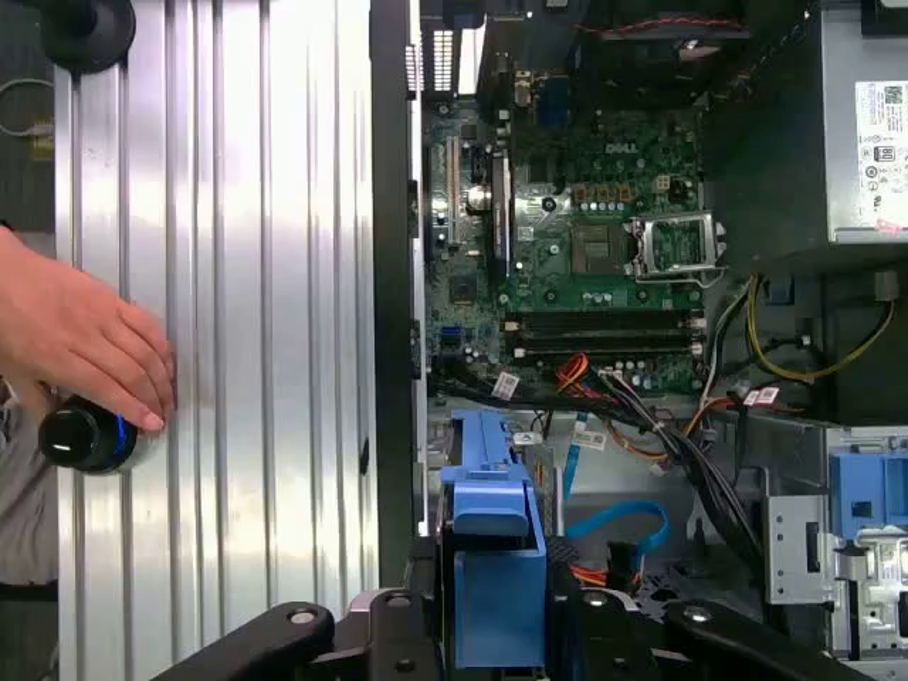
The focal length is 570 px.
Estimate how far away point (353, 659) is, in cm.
10.1
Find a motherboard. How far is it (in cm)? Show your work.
Pixel: (546, 205)
Edges: (555, 368), (573, 112)
Apparent size = sqrt((573 - 555)**2 + (368 - 112)**2) = 257 px
True size ~ 21.1 cm
Distance = focal length * true size / apparent size = 570 * 21.1 / 257 = 46.8 cm
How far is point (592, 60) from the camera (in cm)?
38.5
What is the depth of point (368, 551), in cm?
47.0
